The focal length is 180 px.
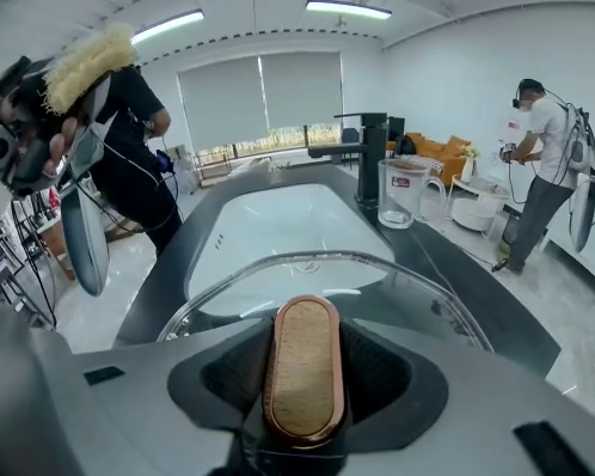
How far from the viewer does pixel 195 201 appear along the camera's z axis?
3.031 meters

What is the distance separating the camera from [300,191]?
53.5 centimetres

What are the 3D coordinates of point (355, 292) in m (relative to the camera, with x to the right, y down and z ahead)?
(0.063, 0.060, 0.189)

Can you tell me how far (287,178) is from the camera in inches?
24.52

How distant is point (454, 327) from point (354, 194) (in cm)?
35.5

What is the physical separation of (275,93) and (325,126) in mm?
1309

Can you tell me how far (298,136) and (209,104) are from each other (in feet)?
6.739

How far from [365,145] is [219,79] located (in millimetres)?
4316

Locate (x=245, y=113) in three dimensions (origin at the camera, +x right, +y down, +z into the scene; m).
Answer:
(-1.131, -2.626, 3.294)

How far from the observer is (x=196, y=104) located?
9.893ft

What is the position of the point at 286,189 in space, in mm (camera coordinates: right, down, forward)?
(-36, -150, 547)

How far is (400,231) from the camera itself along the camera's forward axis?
27.5cm

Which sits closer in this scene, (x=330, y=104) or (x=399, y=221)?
(x=399, y=221)

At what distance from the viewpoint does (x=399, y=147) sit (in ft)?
8.576

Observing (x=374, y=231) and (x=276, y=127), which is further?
(x=276, y=127)

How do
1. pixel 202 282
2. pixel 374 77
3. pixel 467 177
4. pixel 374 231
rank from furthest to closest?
1. pixel 374 77
2. pixel 467 177
3. pixel 374 231
4. pixel 202 282

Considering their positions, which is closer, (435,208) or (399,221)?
(399,221)

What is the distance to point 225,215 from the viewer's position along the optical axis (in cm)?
42.9

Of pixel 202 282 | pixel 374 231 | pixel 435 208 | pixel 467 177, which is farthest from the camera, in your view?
pixel 435 208

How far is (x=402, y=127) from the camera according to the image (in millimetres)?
3028

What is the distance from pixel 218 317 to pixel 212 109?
4.414 metres

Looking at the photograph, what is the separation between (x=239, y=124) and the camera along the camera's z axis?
342.0 cm

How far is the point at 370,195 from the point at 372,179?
3.5 centimetres
